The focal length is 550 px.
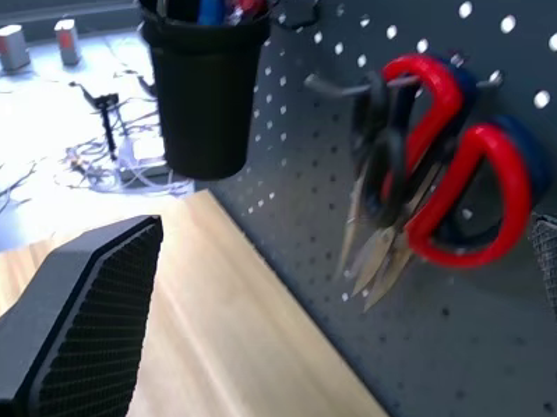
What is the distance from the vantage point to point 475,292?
0.277 metres

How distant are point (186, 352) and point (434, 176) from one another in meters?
0.290

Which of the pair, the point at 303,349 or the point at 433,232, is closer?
the point at 433,232

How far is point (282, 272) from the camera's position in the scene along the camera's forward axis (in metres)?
0.518

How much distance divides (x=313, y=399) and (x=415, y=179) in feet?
0.765

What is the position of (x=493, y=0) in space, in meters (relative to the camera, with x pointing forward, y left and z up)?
(0.212, -0.086, 0.083)

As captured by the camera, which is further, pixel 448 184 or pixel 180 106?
pixel 180 106

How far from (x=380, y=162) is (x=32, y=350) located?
17.5cm

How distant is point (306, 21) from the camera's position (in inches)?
13.23

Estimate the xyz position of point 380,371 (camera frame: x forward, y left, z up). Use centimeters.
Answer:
(40.3, -7.4, -11.8)

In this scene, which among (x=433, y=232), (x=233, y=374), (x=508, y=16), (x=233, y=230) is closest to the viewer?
(x=508, y=16)

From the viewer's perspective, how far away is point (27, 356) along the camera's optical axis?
6.3 centimetres

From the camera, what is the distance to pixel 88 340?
2.85 inches

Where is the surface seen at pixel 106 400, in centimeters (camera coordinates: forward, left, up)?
(7.7, 2.4, -2.7)

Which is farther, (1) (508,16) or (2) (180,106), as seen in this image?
(2) (180,106)

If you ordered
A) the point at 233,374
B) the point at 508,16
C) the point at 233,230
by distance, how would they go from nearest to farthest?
the point at 508,16 → the point at 233,374 → the point at 233,230

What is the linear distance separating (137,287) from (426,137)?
0.171m

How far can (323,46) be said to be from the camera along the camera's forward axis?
1.089ft

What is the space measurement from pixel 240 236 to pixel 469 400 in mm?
314

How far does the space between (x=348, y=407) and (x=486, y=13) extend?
302 millimetres

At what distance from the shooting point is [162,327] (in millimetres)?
479

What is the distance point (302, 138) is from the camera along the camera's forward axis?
1.304ft

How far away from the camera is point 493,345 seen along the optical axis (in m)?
0.277
